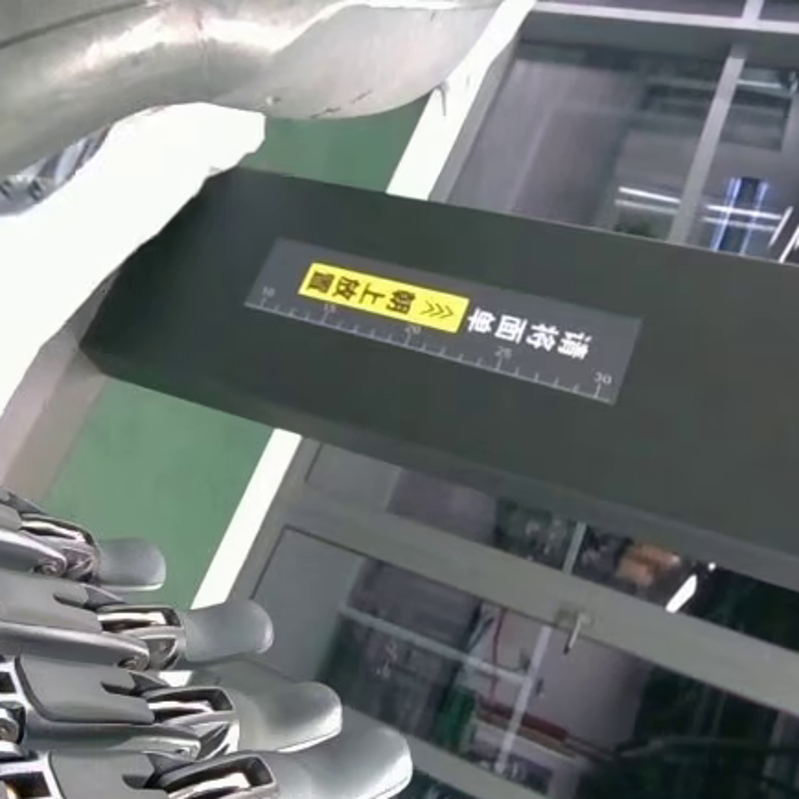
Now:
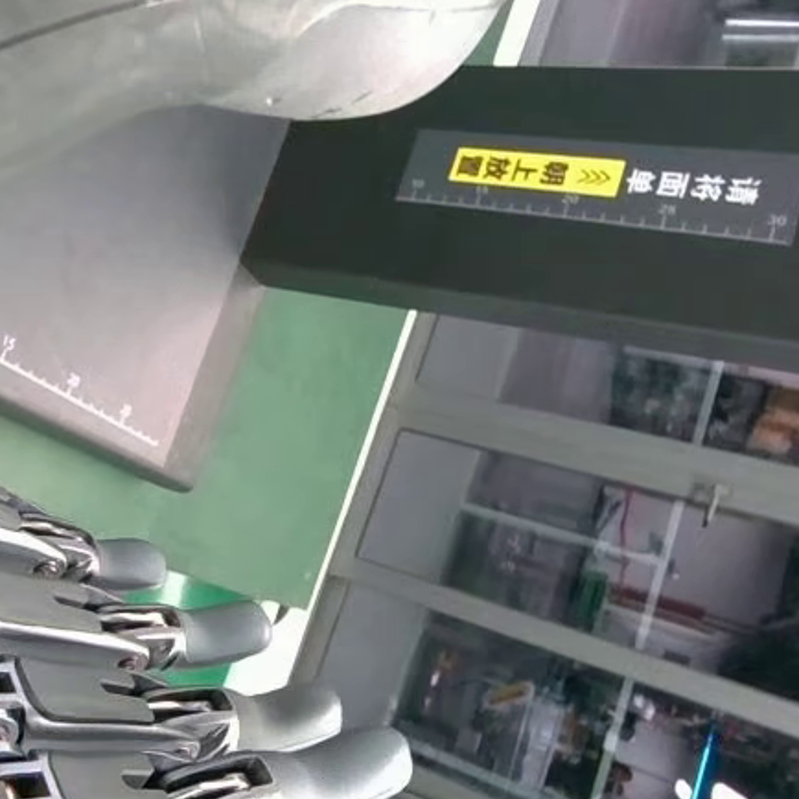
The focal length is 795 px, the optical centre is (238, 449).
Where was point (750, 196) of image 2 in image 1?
[580, 350]
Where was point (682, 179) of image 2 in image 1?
[519, 325]
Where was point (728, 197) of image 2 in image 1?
[560, 349]
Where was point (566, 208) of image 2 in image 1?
[407, 338]
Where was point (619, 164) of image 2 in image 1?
[463, 302]
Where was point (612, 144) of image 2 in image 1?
[460, 281]
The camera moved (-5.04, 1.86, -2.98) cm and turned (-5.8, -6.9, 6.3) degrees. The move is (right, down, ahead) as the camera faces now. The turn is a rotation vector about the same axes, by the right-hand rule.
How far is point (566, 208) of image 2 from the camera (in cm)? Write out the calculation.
Match in image 1: (407, 338)
Lens distortion: small
Without the rotation = (407, 338) rotated by (5.8, 6.9, -6.3) degrees = (496, 225)
Parallax in x = 496 - 566 = -70 px
Pixels from centre = 496 - 238 = 258 px
Depth = (focal length * move right - pixels from centre * move ahead) / parallax = (795 * (-5.04) - 258 * (-2.98)) / (-70) = (-4006.8 - (-768.84)) / (-70) = -3237.96 / (-70) = 46.3 cm
